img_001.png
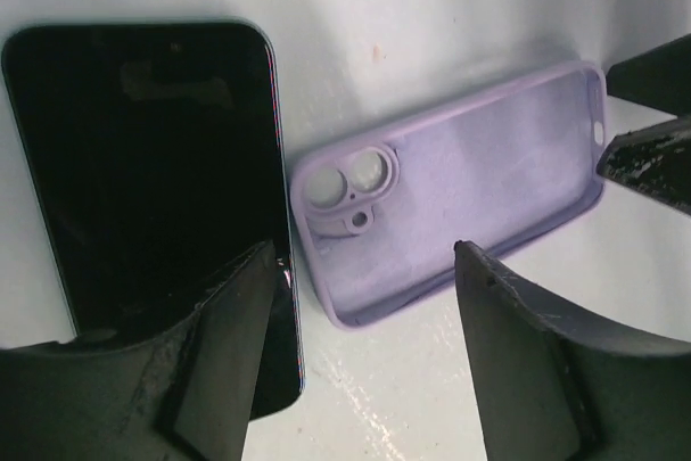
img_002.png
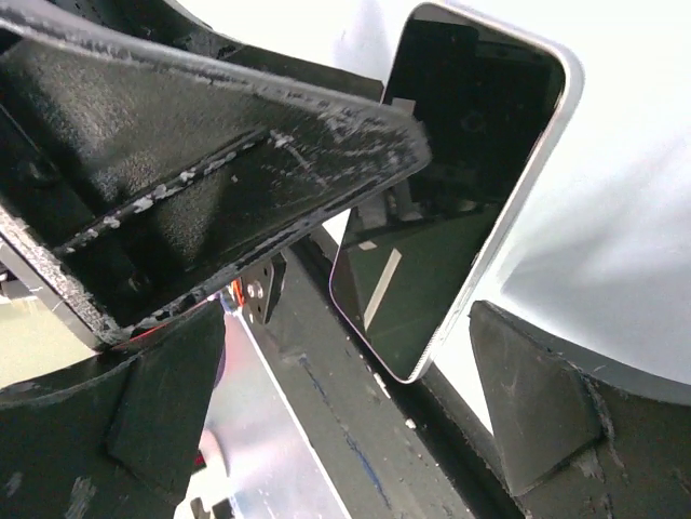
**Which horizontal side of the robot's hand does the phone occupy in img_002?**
Right

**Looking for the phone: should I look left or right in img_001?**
Left

